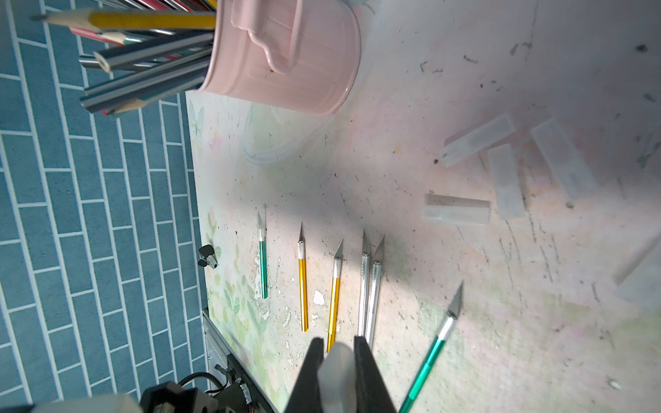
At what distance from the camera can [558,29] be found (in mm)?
118

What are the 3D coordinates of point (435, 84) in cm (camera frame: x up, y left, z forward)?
(8.4, -7.1, 16.1)

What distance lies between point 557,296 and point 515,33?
0.14m

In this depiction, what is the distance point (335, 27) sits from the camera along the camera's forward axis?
17.6cm

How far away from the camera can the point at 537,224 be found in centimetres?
13.3

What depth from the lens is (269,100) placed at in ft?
0.61

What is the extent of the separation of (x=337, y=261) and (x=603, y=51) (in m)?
0.22

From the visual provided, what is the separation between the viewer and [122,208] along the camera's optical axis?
21.24 inches

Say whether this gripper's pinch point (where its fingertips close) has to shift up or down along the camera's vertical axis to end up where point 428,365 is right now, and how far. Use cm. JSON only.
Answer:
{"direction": "down", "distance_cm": 6.2}

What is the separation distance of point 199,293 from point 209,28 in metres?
0.72

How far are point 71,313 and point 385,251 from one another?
2.306 feet

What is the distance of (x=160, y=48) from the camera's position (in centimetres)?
11.2

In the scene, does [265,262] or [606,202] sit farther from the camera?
[265,262]

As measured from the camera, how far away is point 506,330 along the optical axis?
0.491 feet

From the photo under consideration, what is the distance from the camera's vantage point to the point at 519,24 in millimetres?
127

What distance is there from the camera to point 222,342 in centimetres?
60.2

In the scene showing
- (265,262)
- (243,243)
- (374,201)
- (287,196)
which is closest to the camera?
(374,201)

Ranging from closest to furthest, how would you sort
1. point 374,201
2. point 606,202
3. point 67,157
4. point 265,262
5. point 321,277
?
1. point 606,202
2. point 374,201
3. point 321,277
4. point 265,262
5. point 67,157

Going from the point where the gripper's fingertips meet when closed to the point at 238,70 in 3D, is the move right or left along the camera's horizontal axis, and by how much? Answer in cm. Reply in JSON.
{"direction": "left", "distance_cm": 6.1}

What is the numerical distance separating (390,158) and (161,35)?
0.522ft

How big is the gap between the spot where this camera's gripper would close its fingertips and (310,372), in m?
0.02

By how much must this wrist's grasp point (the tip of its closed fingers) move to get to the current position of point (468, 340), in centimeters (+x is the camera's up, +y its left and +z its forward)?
(-3.4, -9.7, 7.2)

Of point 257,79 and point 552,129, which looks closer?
point 552,129

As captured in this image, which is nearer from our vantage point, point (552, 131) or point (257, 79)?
point (552, 131)

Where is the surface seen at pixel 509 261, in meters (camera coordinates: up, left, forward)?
(-0.027, -0.109, 0.144)

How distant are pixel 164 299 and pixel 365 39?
2.422ft

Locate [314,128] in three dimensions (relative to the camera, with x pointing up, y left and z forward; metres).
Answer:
(0.086, 0.020, 0.253)
